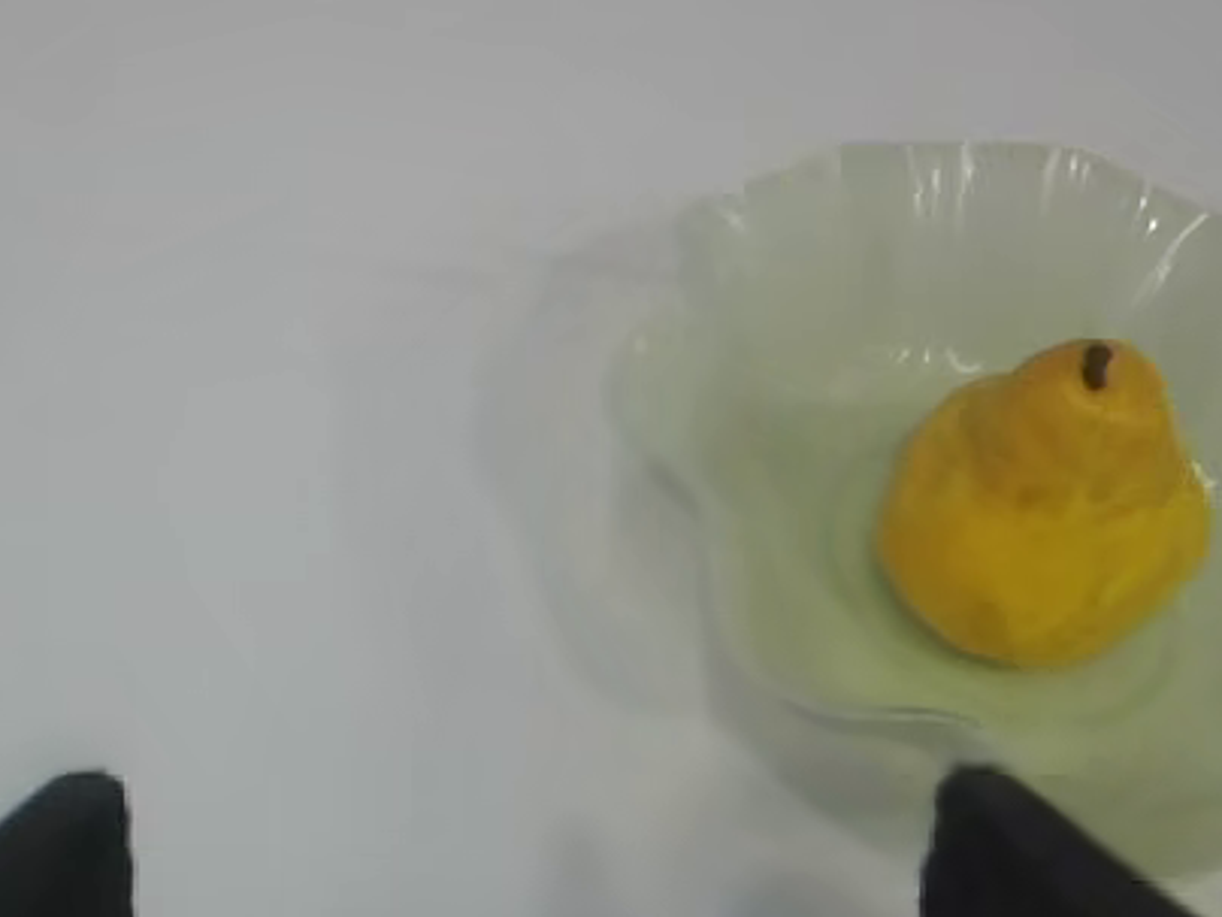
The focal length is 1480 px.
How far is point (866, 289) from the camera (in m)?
0.408
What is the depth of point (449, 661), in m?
0.349
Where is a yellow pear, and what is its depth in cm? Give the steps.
Position in the image: (1042, 519)
Edges: (890, 582), (1186, 452)
Apparent span = √((1186 - 890)² + (582 - 452)²) = 323 px
True span ≈ 7.0 cm
Distance = focal length · true span / apparent span = 1480 · 7.0 / 323 = 32.1 cm
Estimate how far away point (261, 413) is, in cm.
38.9
